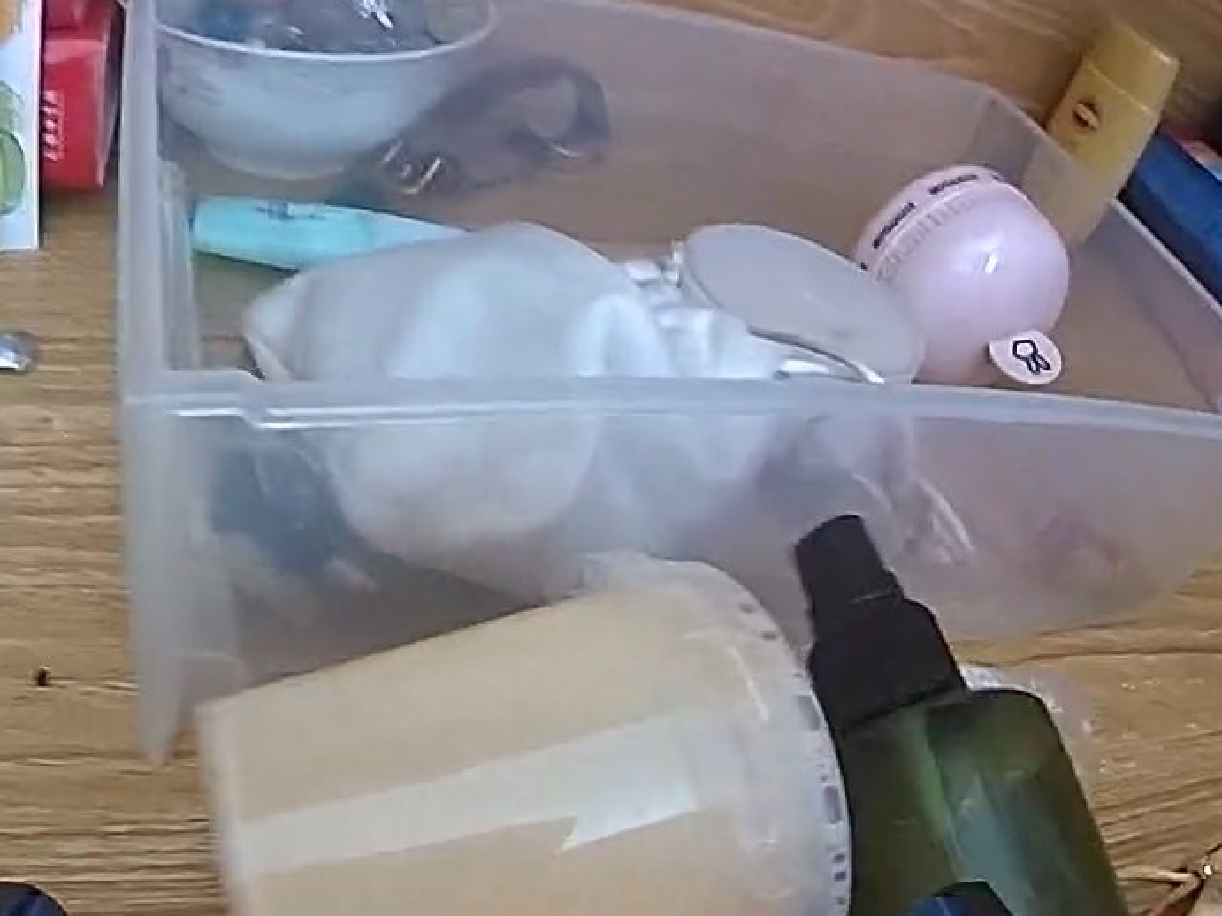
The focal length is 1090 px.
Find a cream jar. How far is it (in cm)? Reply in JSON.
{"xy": [510, 835], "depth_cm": 11.3}
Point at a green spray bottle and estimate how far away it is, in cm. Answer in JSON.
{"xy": [978, 800], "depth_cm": 12.7}
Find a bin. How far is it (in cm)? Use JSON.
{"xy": [1076, 499], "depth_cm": 19.0}
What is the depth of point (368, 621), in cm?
16.5
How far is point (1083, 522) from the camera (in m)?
0.200
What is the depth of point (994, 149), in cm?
28.9
